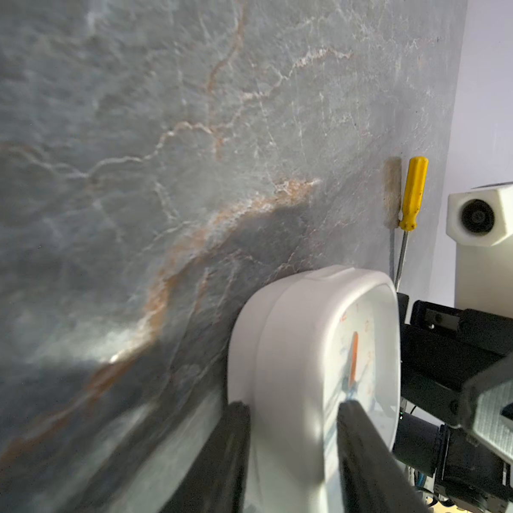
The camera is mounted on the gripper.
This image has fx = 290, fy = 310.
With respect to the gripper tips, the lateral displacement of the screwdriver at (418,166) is 12.1 cm to the right.
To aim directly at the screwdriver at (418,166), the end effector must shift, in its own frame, up.
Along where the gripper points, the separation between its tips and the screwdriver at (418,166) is 21.3 cm.
